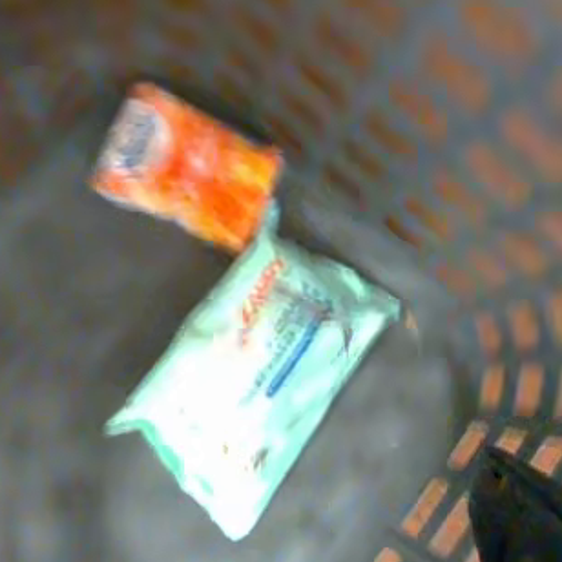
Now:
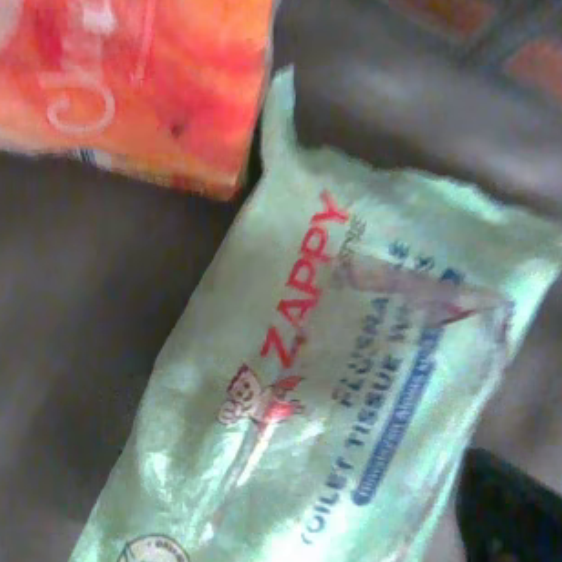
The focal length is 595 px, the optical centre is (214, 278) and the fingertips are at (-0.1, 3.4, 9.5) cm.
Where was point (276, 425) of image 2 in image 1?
[236, 350]
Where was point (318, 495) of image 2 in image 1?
[249, 388]
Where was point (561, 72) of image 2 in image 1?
[402, 230]
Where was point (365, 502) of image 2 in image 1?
[270, 397]
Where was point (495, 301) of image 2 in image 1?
[347, 318]
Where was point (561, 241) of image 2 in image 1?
[391, 305]
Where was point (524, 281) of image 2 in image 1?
[367, 321]
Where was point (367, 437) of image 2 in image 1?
[276, 365]
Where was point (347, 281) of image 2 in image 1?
[279, 292]
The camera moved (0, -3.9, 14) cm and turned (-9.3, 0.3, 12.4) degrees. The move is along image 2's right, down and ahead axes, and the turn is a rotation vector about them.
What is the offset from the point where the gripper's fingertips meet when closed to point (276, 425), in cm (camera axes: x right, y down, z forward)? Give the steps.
Match in image 1: (236, 350)
Lens distortion: small
With the camera's turn undone = (236, 350) rotated by (9.3, -0.3, -12.4) degrees = (237, 248)
Parallax in y = 248 − 425 = -177 px
Pixels from centre = 248 − 278 = -30 px
Depth = (focal length × move down − pixels from centre × move ahead) / parallax = (595 × (-3.9) − (-30) × 14) / (-177) = (-2320.5 − (-420)) / (-177) = -1900.5 / (-177) = 10.7 cm
Right of the camera = (x − centre x) × depth / focal length = (276 − 214) × 10.7 / 595 = 1.1 cm
Down from the camera = (y − centre y) × depth / focal length = (425 − 278) × 10.7 / 595 = 2.6 cm
From the fingertips = (right, down, depth) − fingertips = (1.1, 2.6, 10.7) − (-0.1, 3.4, 9.5) = (1.2, -0.8, 1.2) cm
Would the fingertips close on that exact spot? maybe
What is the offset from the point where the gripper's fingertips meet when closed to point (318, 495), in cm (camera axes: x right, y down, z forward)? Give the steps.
Match in image 1: (249, 388)
Lens distortion: small
With the camera's turn undone = (249, 388) rotated by (9.3, -0.3, -12.4) degrees = (257, 281)
Parallax in y = 281 − 495 = -214 px
Pixels from centre = 281 − 278 = 3 px
Depth = (focal length × move down − pixels from centre × move ahead) / parallax = (595 × (-3.9) − 3 × 14) / (-214) = (-2320.5 − 42) / (-214) = -2362.5 / (-214) = 11.0 cm
Right of the camera = (x − centre x) × depth / focal length = (318 − 214) × 11.0 / 595 = 1.9 cm
Down from the camera = (y − centre y) × depth / focal length = (495 − 278) × 11.0 / 595 = 4.0 cm
From the fingertips = (right, down, depth) − fingertips = (1.9, 4.0, 11.0) − (-0.1, 3.4, 9.5) = (2.0, 0.6, 1.5) cm
Would the fingertips close on that exact spot? maybe
